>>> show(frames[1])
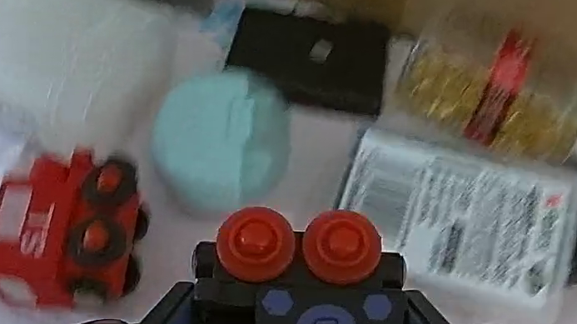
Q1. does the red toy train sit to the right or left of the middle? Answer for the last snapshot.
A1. Left.

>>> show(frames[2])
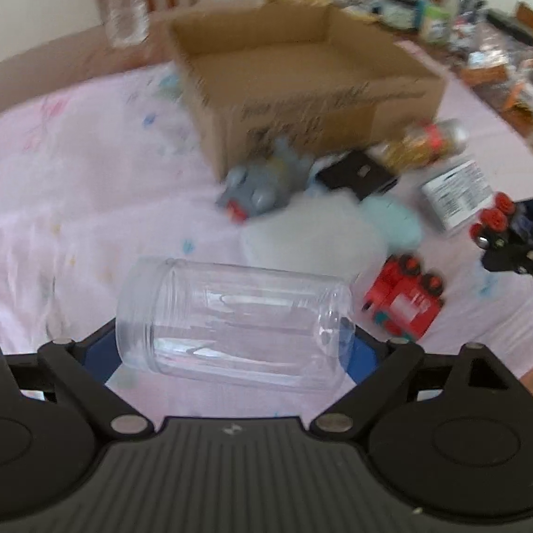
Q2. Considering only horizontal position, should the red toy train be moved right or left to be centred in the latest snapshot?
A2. Left.

